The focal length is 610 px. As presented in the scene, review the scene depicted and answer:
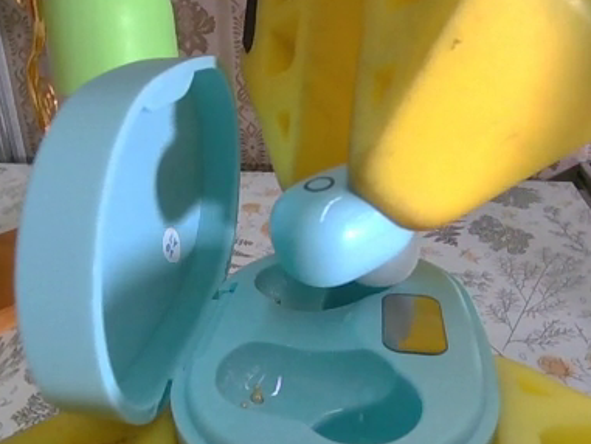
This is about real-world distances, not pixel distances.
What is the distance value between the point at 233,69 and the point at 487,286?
0.399 meters

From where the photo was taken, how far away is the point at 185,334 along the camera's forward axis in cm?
8.4

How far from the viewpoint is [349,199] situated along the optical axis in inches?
2.92

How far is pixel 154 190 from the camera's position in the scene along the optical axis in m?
0.082

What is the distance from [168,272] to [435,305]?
38 millimetres

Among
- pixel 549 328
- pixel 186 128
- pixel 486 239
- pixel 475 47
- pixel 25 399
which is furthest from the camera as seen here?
pixel 486 239

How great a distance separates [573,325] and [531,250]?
0.347ft

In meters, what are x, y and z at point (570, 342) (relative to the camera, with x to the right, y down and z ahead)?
(0.193, 0.084, 0.419)

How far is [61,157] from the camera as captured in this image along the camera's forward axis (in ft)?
0.184

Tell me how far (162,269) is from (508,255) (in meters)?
0.486

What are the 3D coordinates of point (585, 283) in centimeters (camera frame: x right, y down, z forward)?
(23.6, 5.0, 48.2)

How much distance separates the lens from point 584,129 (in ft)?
0.232

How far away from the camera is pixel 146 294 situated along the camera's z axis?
0.079 metres

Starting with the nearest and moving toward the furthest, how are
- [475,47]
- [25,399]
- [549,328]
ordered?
[475,47]
[25,399]
[549,328]

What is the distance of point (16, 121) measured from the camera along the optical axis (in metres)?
0.788

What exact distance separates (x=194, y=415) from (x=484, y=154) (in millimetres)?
45

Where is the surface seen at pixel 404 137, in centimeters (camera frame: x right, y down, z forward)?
(1.3, -1.0, 7.0)

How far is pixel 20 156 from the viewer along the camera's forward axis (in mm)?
804

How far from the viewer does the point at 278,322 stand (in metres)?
0.085

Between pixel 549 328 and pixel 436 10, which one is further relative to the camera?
pixel 549 328

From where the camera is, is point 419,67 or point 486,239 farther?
point 486,239

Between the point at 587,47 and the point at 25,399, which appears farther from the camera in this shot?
the point at 25,399
